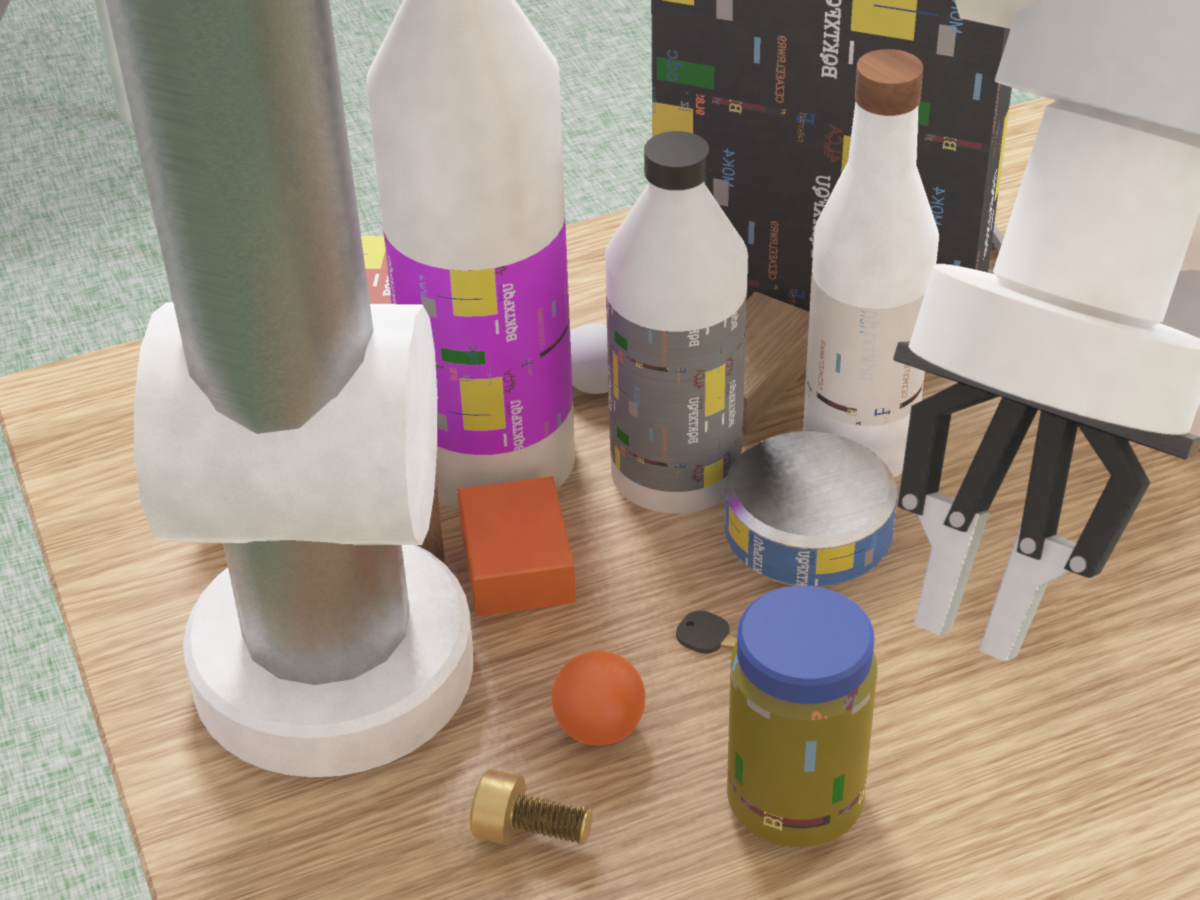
Question: How far are the bolt @ (522, 812) and the jar @ (800, 715) from each other? (Unit: millimetres)
Answer: Approximately 136 mm.

Question: Camera distance of the jar @ (800, 715)? (Unit: millimetres)
Answer: Approximately 820 mm.

Question: Check whether the distance from the camera to the ball @ (598, 698) is below 400 mm. (Y/N)
Answer: N.

Question: What's the z-distance of the bolt @ (522, 812) from the camera? (Unit: millimetres)
Answer: Approximately 874 mm.

Question: Work out whether the point at (414, 552) or the point at (602, 154) is the more distant one.
Answer: The point at (602, 154).

Question: Is the separation between the key @ (704, 632) and the camera under 2000 mm? (Y/N)
Answer: Y.

